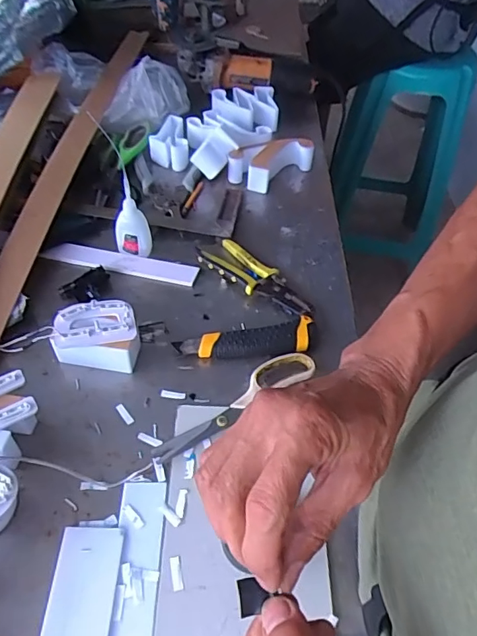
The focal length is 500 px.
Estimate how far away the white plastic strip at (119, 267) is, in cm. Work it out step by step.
Edge pixels: (48, 250), (196, 278)
Real span parallel to the image plane ~ 19.4 cm
Apparent span = sqrt((196 - 48)**2 + (278 - 250)**2) = 151 px
Distance from the camera = focal length * real span / apparent span = 500 * 19.4 / 151 = 64.2 cm
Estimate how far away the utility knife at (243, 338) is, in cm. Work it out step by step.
Edge pixels: (174, 348), (314, 323)
Real span parallel to the image plane ~ 16.0 cm
Apparent span = sqrt((314 - 174)**2 + (348 - 323)**2) = 142 px
Distance from the camera = focal length * real span / apparent span = 500 * 16.0 / 142 = 56.3 cm
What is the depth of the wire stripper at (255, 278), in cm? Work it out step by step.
Edge pixels: (204, 247), (312, 316)
Real span parallel to the image plane ~ 16.2 cm
Apparent span = sqrt((312 - 204)**2 + (316 - 247)**2) = 128 px
Distance from the camera = focal length * real span / apparent span = 500 * 16.2 / 128 = 63.3 cm
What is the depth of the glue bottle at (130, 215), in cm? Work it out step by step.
Edge pixels: (123, 167), (136, 255)
Real span parallel to the image plane ~ 11.0 cm
Apparent span = sqrt((136 - 123)**2 + (255 - 167)**2) = 89 px
Distance from the camera = focal length * real span / apparent span = 500 * 11.0 / 89 = 61.8 cm
